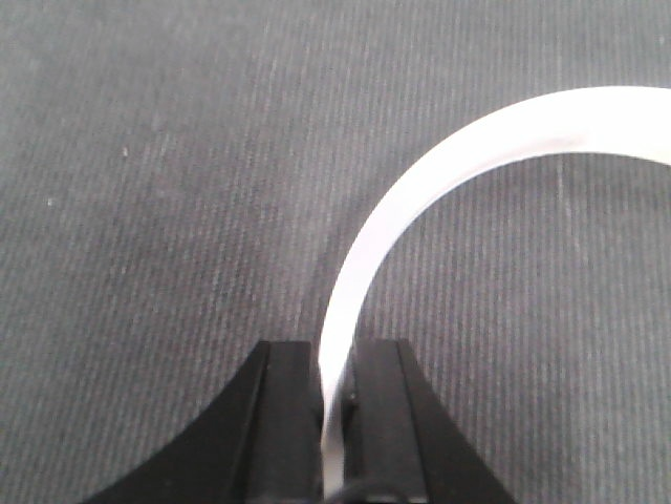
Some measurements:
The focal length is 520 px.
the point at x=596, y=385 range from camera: 0.14 m
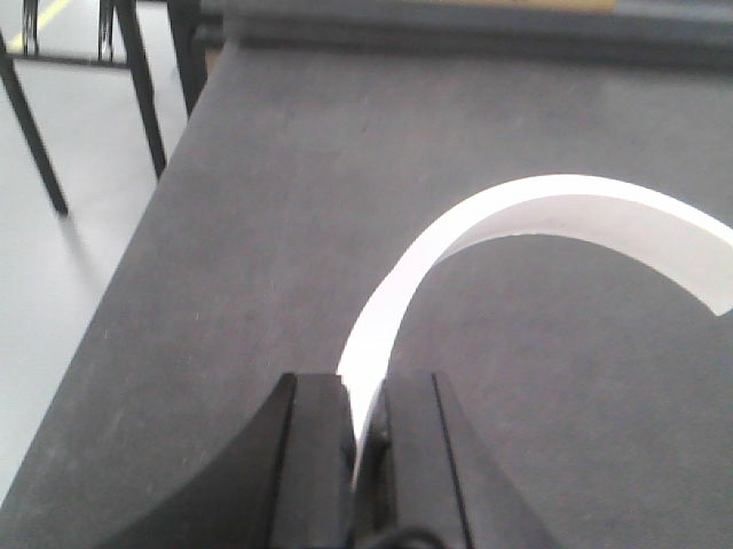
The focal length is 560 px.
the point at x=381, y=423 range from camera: 0.09 m
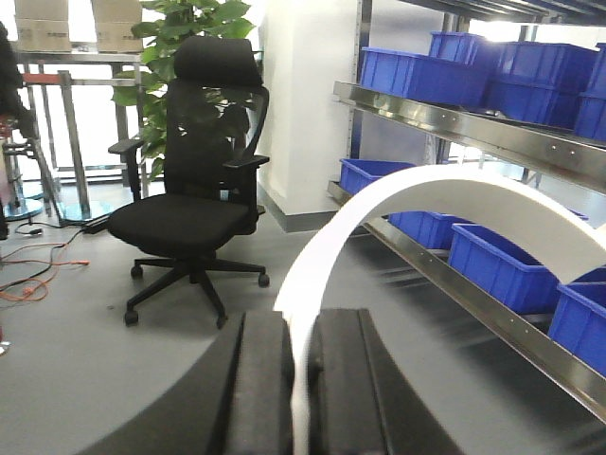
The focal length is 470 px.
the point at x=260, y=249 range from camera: 2.59 m
